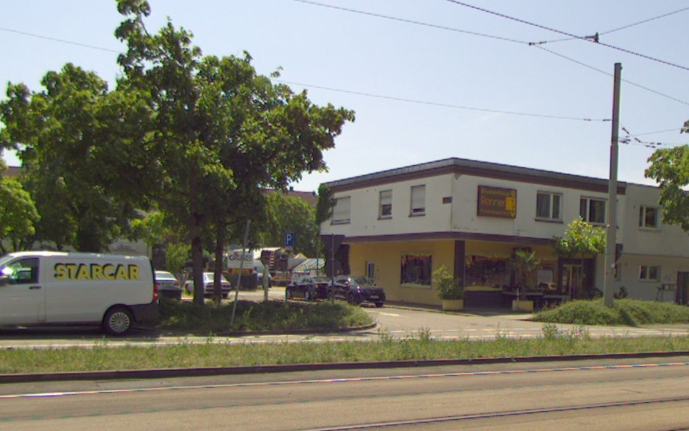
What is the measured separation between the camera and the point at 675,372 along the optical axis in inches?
490

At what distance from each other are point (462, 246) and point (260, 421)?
30.6 meters

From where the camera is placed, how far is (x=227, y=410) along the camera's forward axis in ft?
27.0

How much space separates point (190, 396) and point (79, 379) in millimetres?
1890

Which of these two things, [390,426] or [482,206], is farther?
[482,206]

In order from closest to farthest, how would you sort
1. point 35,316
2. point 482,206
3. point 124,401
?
point 124,401 < point 35,316 < point 482,206

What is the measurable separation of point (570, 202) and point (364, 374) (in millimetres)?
30126

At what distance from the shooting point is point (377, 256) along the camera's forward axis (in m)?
44.0

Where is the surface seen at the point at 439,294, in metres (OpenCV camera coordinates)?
(4.48, 3.57, 33.90)

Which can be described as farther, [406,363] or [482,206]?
[482,206]

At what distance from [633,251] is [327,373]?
37144 mm

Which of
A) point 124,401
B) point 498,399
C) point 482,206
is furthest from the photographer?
point 482,206

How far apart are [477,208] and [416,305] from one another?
5.44 meters

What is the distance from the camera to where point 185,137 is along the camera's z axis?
2248 cm

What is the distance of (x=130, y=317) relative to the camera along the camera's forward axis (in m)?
18.0

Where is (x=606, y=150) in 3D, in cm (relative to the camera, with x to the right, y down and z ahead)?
(1109, -260, 3067)

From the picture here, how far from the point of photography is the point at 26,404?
26.9 ft

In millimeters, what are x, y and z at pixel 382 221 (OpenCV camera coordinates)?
(2112, 334, 39730)

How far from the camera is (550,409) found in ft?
28.7

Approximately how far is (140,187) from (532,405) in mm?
15732

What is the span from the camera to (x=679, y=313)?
30680 mm

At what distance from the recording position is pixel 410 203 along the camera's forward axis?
123ft

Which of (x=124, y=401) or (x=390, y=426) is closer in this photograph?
(x=390, y=426)
